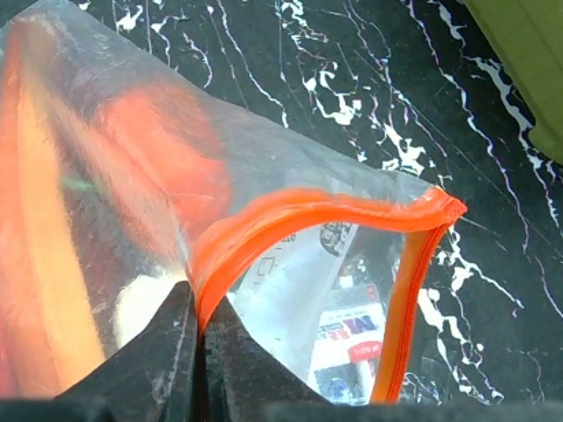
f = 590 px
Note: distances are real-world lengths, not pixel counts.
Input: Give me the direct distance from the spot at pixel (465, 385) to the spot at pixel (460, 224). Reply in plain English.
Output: Estimated: 10.3 cm.
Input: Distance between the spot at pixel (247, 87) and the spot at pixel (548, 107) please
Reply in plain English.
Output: approx 19.8 cm
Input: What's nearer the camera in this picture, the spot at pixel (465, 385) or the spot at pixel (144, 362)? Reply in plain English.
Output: It looks like the spot at pixel (144, 362) is nearer.
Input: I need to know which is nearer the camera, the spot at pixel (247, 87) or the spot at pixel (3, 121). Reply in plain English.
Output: the spot at pixel (3, 121)
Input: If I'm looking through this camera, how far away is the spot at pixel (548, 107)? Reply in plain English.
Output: The depth is 41.0 cm.
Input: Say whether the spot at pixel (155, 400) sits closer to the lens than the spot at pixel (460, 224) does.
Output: Yes.
